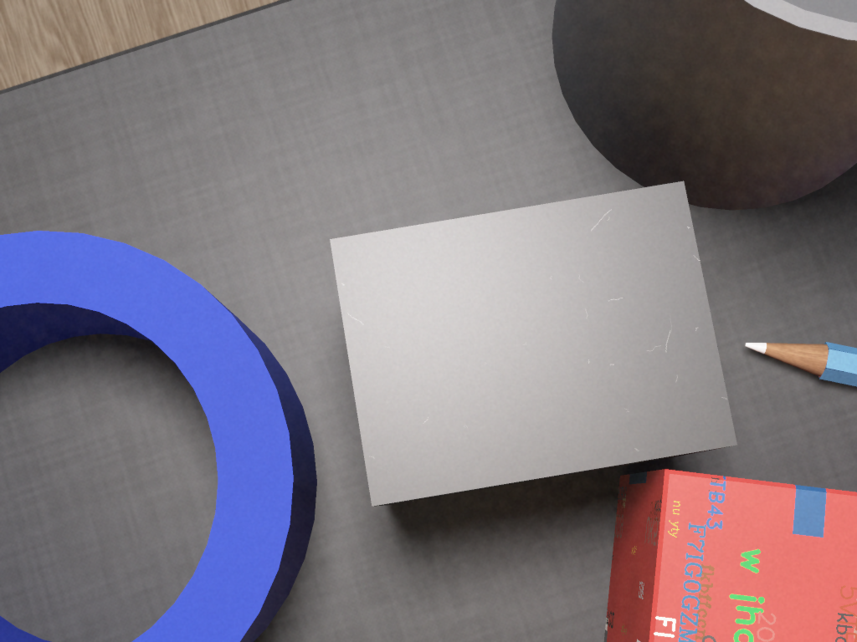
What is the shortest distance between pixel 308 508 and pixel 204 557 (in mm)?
38

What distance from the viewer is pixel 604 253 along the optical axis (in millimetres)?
240

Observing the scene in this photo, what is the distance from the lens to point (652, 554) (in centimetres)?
23.9

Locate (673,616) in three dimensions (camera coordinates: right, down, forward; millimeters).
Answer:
(46, 56, 232)

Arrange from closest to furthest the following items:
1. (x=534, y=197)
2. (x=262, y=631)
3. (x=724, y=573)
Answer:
(x=724, y=573) < (x=262, y=631) < (x=534, y=197)

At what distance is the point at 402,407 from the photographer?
236mm

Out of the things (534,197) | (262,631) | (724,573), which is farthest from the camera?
(534,197)

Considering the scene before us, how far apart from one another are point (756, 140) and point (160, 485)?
0.527ft

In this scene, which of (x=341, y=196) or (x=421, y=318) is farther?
(x=341, y=196)

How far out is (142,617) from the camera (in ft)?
0.963

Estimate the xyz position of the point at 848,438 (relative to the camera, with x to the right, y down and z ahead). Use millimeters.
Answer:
(102, 29, 298)

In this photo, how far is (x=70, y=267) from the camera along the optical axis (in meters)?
0.257

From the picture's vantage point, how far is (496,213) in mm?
241

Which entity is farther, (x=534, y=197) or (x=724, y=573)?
(x=534, y=197)

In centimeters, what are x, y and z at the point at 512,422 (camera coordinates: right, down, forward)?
(1.6, 2.0, 23.5)

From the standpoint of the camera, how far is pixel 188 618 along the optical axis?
0.809 feet

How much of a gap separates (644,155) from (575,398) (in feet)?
0.257

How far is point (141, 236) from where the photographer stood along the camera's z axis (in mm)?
307

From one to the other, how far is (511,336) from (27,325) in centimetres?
11.5

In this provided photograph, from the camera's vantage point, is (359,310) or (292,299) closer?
(359,310)

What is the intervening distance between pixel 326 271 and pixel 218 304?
54 mm

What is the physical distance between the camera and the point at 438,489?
23.3 centimetres

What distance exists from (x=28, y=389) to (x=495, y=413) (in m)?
0.130
